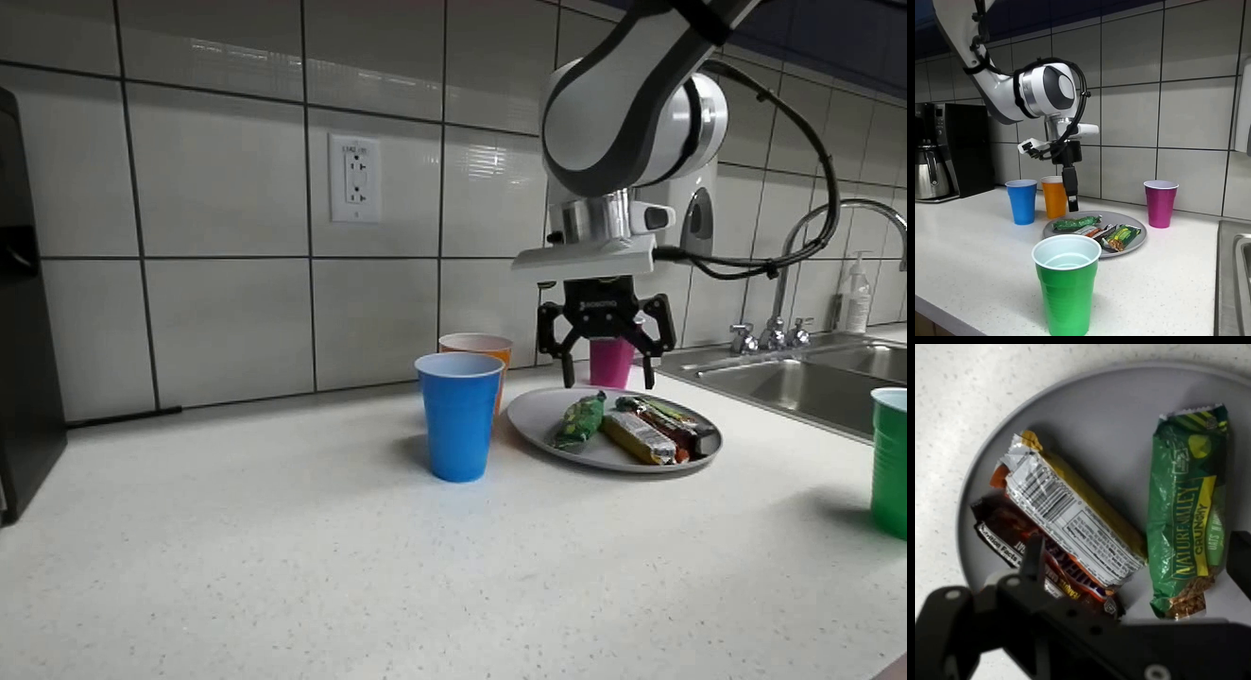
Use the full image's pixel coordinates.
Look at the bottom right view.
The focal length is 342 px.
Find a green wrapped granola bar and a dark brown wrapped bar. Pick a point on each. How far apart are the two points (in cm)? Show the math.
Green wrapped granola bar: at (1184, 508), depth ≈ 18.3 cm
Dark brown wrapped bar: at (1004, 519), depth ≈ 22.2 cm
Gap in the image plane ≈ 10.4 cm
Depth gap = 22.2 − 18.3 = 3.9 cm
Distance = √(gap in the image plane² + depth gap²) = √(10.4² + 3.9²) = 11.1 cm
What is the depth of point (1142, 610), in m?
0.263
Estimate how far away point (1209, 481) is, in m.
0.180
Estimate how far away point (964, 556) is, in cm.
26.5
